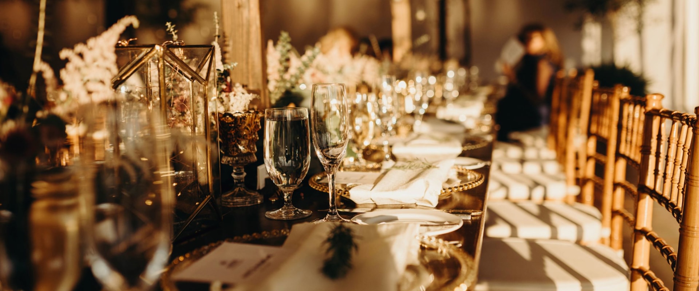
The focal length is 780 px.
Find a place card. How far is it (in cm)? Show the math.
Position in the image: (232, 263)
Edge pixels: (172, 277), (288, 253)
Size in the image = √((288 − 172)² + (277 − 253)²) = 118 px
True size ≈ 14.6 cm
Distance from the camera = focal length × true size ÷ size in the image = 780 × 14.6 ÷ 118 = 96.5 cm
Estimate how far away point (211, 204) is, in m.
1.195
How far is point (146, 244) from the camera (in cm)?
80.0
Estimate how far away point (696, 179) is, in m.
1.298
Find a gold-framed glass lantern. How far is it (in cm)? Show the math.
Position in the image: (184, 119)
Edge pixels: (159, 44), (209, 226)
Size in the image = √((209 − 159)² + (226 − 44)²) = 189 px
True size ≈ 28.5 cm
Distance from the camera = focal length × true size ÷ size in the image = 780 × 28.5 ÷ 189 = 117.6 cm
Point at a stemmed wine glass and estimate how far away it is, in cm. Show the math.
Position in the image: (330, 134)
Edge pixels: (328, 84), (332, 220)
Size in the image = √((332 − 328)² + (220 − 84)²) = 136 px
True size ≈ 21.7 cm
Distance from the camera = focal length × true size ÷ size in the image = 780 × 21.7 ÷ 136 = 124.5 cm
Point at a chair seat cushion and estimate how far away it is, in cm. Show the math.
Position in the image: (544, 221)
Edge pixels: (486, 217), (607, 230)
Size in the image = √((607 − 486)² + (230 − 217)²) = 122 px
True size ≈ 30.8 cm
Distance from the camera = focal length × true size ÷ size in the image = 780 × 30.8 ÷ 122 = 196.9 cm
